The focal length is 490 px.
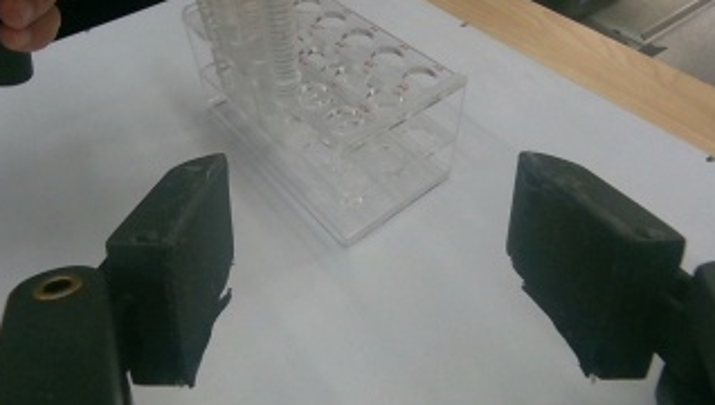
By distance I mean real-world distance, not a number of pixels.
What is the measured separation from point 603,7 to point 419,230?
1.794 metres

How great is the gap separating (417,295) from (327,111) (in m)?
0.100

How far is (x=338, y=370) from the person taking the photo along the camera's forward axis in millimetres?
222

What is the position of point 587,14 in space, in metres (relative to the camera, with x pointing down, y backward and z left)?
(-0.635, -1.664, -0.776)

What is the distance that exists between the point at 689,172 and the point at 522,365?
169 millimetres

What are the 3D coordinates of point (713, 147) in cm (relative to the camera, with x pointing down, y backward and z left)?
(-3.7, -33.6, -23.9)

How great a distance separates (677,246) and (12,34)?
232 millimetres

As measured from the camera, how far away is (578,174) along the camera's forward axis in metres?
0.090

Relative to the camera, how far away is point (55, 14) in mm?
203

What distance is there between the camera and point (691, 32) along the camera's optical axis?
1.653m

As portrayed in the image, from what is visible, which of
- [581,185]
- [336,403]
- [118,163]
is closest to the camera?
[581,185]

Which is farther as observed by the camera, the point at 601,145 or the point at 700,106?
the point at 700,106

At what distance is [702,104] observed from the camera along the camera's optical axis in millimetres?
365

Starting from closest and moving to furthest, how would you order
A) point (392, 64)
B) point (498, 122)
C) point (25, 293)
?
point (25, 293)
point (392, 64)
point (498, 122)

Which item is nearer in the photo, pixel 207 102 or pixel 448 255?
pixel 448 255

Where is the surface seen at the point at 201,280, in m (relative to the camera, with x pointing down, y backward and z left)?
(0.013, -0.080, 0.026)

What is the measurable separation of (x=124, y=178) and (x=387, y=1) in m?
0.268

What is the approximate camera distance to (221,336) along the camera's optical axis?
0.231 m

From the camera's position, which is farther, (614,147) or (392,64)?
(614,147)

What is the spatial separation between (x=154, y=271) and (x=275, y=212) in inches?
8.30

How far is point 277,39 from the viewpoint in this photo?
22.2cm

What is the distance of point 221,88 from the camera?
31.1 cm

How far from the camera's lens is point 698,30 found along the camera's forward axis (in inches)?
65.32
